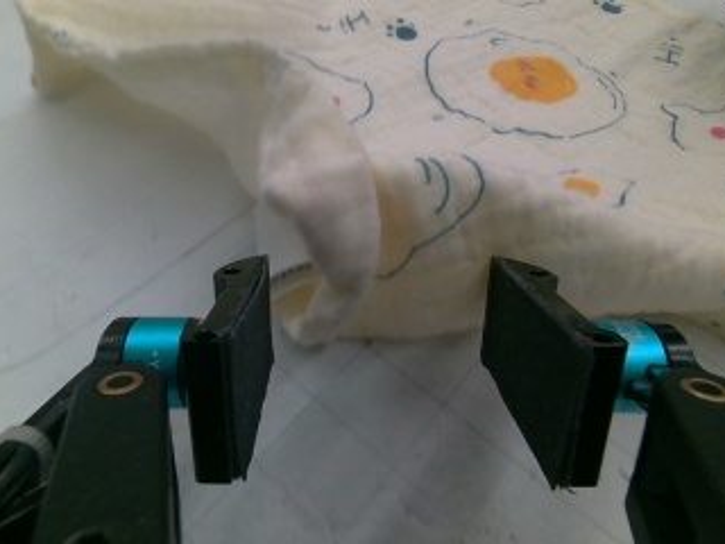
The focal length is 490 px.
What's the camera's distance to pixel (447, 73)? Use meters. Reply in plain English. 0.20 metres.
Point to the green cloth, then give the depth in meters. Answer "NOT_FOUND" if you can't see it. NOT_FOUND
